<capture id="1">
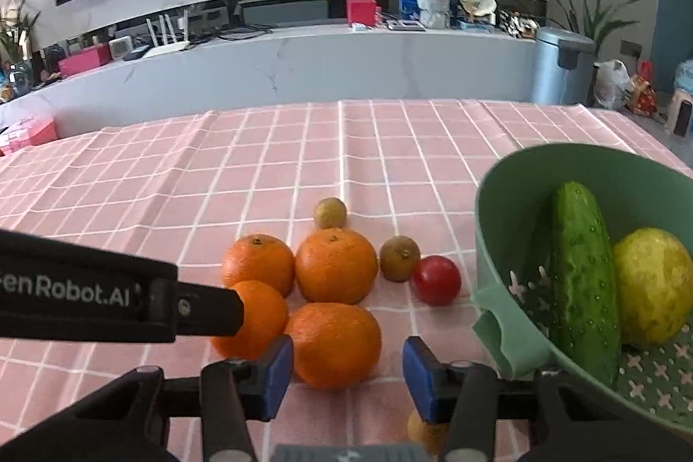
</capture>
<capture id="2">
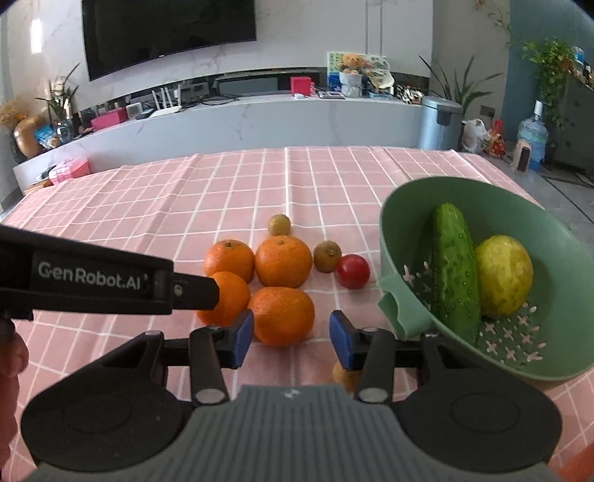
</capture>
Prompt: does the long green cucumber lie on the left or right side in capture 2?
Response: right

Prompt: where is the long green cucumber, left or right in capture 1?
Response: right

